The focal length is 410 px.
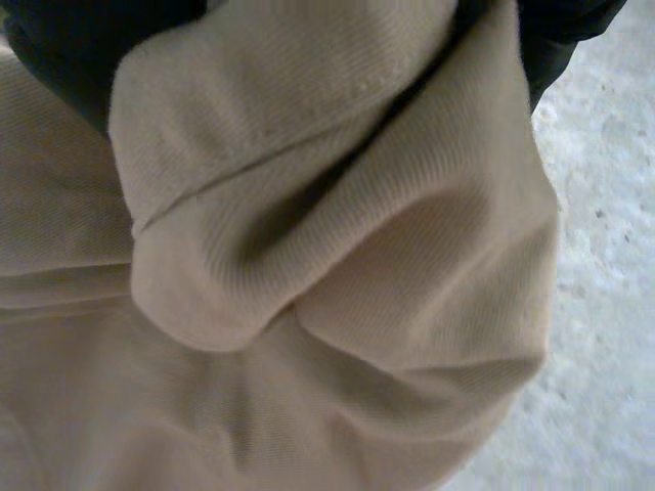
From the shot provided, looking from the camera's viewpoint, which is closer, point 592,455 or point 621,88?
point 592,455

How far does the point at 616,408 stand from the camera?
49.2cm

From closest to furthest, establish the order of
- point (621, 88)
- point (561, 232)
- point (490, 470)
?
point (490, 470) < point (561, 232) < point (621, 88)

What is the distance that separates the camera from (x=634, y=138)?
66.9cm

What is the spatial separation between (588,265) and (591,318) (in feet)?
0.26

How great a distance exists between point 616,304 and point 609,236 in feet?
0.34

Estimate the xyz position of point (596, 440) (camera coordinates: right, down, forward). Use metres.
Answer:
(0.324, 0.236, 0.475)

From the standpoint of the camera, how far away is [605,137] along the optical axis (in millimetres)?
665

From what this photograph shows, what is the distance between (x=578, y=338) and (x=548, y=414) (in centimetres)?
11.3

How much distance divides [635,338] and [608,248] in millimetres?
130

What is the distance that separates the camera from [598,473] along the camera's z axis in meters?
0.46

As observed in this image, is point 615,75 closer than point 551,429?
No

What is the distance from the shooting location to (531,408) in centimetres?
48.4

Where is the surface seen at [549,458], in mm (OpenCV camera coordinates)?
(261, 251, 463)

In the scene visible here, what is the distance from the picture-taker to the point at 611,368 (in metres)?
0.51

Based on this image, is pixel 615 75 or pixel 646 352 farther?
pixel 615 75

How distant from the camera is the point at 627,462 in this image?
469mm

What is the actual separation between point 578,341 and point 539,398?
0.325 feet

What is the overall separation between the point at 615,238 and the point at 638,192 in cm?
10.2

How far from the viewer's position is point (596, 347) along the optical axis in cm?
52.1

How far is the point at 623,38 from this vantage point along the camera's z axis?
76.5 cm

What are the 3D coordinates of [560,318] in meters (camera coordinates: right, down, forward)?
(0.315, 0.102, 0.534)

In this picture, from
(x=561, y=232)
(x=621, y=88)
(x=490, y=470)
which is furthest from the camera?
(x=621, y=88)
